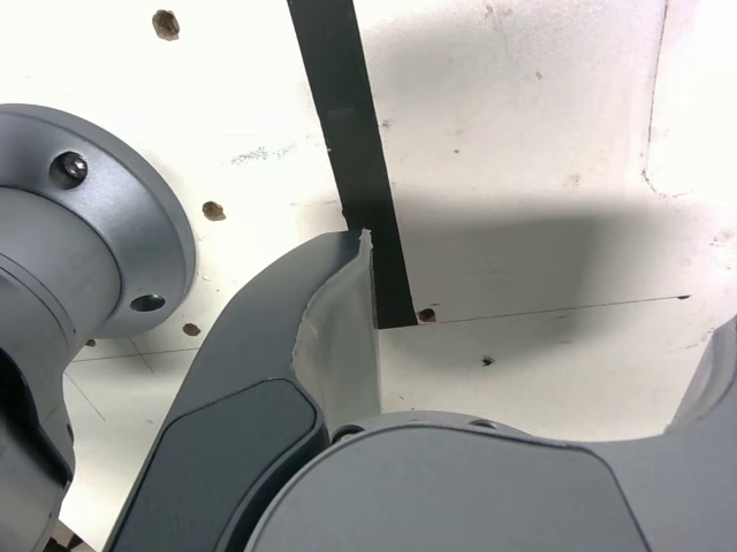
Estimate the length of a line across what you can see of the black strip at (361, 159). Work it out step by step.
Physical size: about 1.9 cm
Endpoints: (332, 167), (382, 154)
Size in the image = sqrt((382 - 332)^2 + (167 - 154)^2) = 52 px
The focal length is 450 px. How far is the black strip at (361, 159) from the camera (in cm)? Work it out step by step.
Depth = focal length * physical size / size in the image = 450 * 1.9 / 52 = 16.4 cm
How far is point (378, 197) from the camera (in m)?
0.175
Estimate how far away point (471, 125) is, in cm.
15.7
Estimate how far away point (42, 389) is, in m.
0.133
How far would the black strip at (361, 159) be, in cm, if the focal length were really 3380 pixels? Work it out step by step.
Depth = focal length * physical size / size in the image = 3380 * 1.9 / 52 = 123.5 cm
